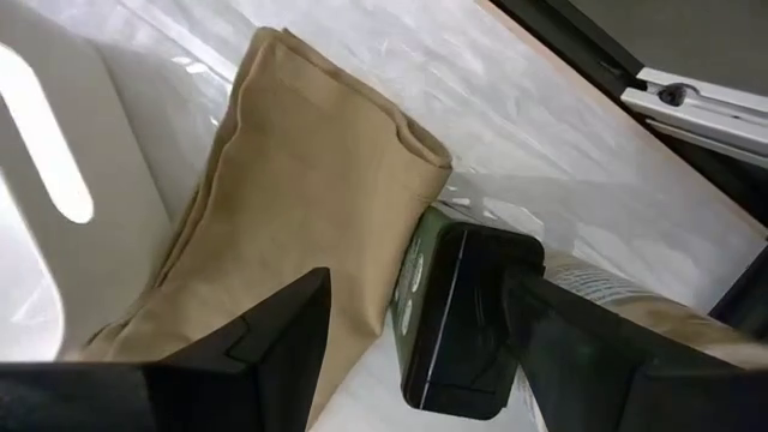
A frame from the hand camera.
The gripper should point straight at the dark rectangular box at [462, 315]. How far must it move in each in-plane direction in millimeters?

13 mm to the right and 11 mm down.

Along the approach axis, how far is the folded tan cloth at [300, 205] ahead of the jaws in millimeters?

It's 74 mm.

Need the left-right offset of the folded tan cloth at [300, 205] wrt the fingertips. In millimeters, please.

For the folded tan cloth at [300, 205]: 50 mm to the left.

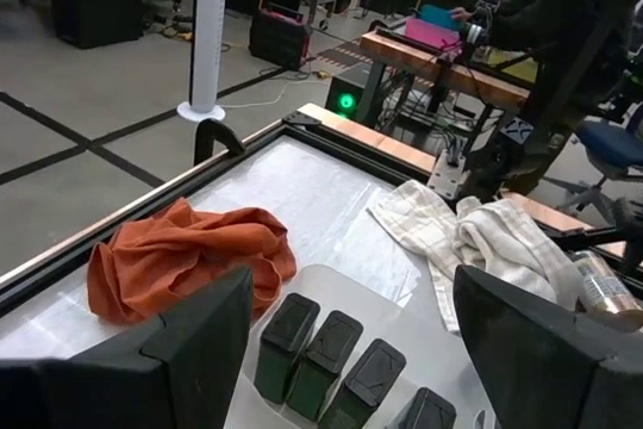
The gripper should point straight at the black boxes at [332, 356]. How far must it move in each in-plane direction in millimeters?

3 mm to the left and 146 mm down.

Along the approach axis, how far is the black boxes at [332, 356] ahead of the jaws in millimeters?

It's 145 mm.

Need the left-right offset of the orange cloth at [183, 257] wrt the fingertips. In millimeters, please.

For the orange cloth at [183, 257]: 148 mm to the left.

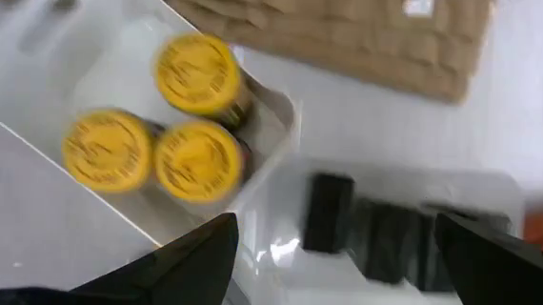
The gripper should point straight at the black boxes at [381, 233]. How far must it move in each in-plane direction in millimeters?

40 mm to the right and 62 mm down.

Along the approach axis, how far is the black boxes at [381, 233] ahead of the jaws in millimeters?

It's 95 mm.

